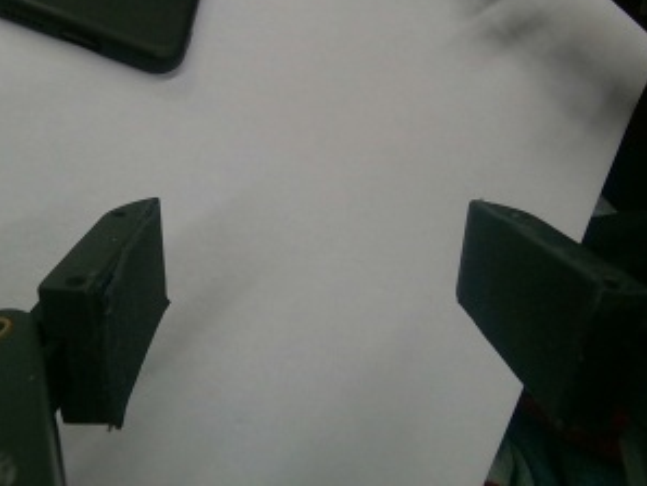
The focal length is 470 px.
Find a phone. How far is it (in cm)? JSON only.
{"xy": [120, 9], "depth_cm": 18.5}
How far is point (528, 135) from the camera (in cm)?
28.6
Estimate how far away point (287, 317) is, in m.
0.162
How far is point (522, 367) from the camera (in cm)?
8.6
